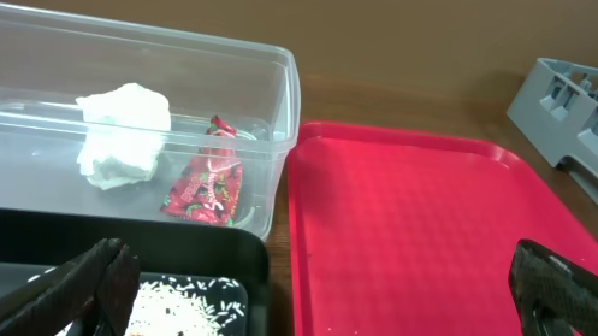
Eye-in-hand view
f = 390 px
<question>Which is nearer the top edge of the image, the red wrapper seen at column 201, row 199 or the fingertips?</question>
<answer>The red wrapper seen at column 201, row 199 is nearer the top of the image than the fingertips.</answer>
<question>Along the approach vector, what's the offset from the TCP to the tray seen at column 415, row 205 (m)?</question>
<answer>Looks like 0.24 meters.</answer>
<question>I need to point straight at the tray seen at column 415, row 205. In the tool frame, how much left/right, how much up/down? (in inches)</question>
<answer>Aligning the claw with the tray seen at column 415, row 205 in the gripper's own frame takes 4 inches to the right and 7 inches down.</answer>
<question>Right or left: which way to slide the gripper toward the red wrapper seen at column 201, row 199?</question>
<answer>I'd say left.</answer>
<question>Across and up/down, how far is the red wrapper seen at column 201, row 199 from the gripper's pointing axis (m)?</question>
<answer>Go 0.10 meters to the left and 0.13 meters down.</answer>
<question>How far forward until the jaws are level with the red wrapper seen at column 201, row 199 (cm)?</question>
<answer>Around 19 centimeters to go.</answer>
